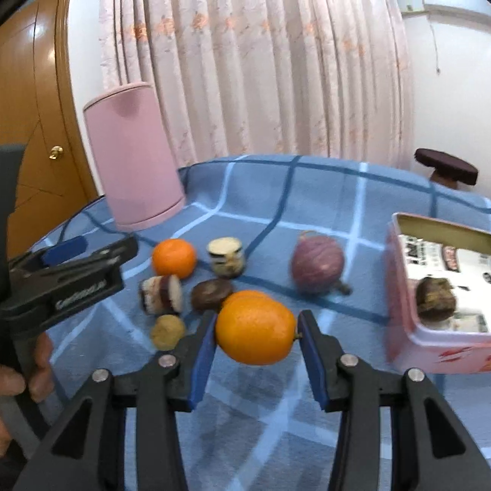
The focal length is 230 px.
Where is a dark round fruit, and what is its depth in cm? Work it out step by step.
Pixel: (211, 294)
Endpoints: (190, 299), (235, 290)
Apparent span = sqrt((235 - 190)^2 + (299 - 290)^2) = 46 px
Real span: about 3.7 cm
Distance = focal length * real span / apparent span = 230 * 3.7 / 46 = 18.5 cm
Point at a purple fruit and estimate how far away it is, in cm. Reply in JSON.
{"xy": [317, 264], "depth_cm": 17.1}
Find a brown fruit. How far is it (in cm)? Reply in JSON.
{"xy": [435, 299], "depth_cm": 13.9}
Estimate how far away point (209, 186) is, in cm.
38.0
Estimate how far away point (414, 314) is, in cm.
11.4
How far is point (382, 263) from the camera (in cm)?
22.1
